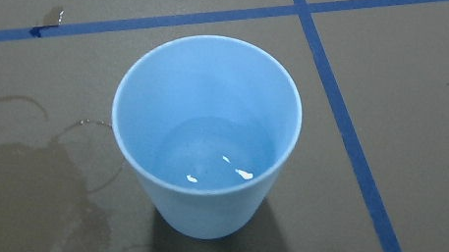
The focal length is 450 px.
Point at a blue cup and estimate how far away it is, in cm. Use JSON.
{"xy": [206, 110], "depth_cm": 24.5}
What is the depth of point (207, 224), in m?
0.200
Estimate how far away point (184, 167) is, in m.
0.251
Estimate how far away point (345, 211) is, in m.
0.252
